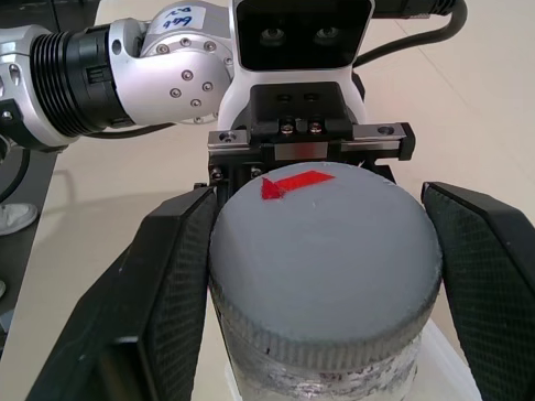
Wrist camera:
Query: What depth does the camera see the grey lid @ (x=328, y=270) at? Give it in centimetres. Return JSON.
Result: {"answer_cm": 8.4}
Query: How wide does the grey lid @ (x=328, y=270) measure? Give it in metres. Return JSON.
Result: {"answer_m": 0.046}
